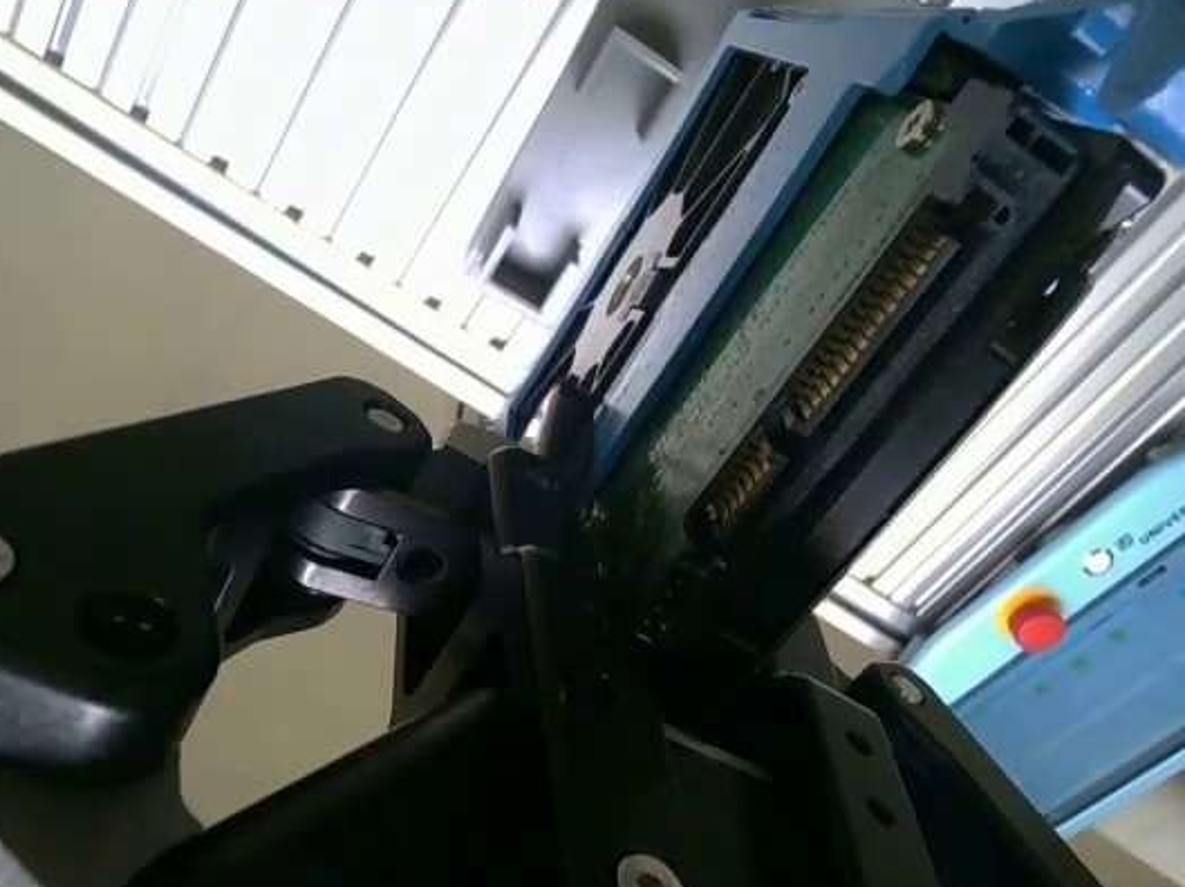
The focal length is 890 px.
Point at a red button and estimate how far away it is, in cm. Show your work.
Location: (1038, 626)
Endpoints: (1026, 602), (1050, 651)
Apparent size = √((1050 - 1026)² + (651 - 602)²) = 55 px
Physical size ≈ 3.1 cm
Distance = focal length · physical size / apparent size = 890 · 3.1 / 55 = 50.2 cm
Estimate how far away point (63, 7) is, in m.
0.398
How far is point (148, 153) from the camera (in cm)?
43.1
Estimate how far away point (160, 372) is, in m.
1.361
